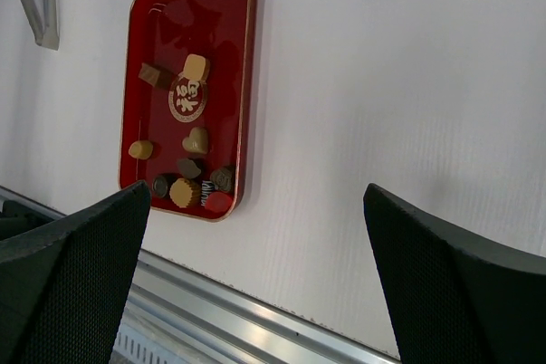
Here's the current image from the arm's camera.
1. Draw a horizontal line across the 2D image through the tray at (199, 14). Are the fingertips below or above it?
below
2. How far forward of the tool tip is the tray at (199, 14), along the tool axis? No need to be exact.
26 centimeters
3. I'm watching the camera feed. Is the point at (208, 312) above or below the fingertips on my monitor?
below
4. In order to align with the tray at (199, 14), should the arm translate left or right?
left
